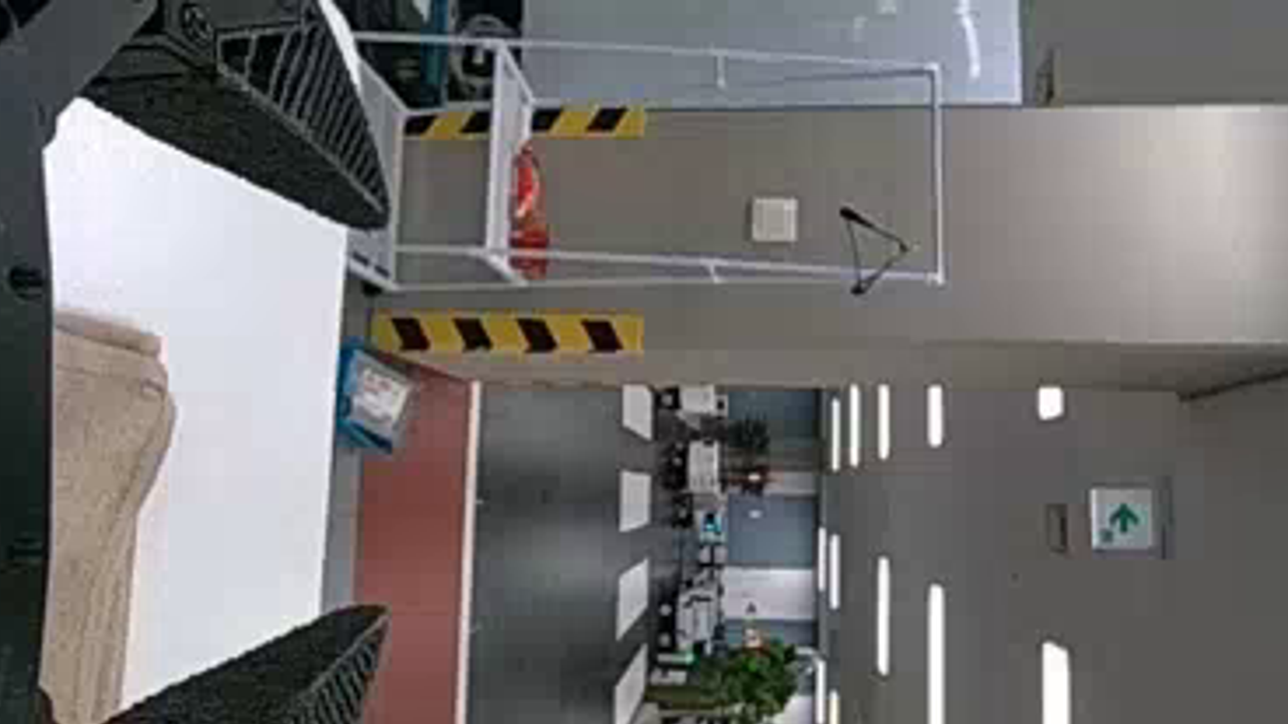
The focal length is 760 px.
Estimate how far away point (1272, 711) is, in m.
2.268
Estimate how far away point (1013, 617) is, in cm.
446.9
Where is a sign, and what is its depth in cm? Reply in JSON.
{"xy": [1121, 505], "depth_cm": 284.8}
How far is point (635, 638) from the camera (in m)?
7.535
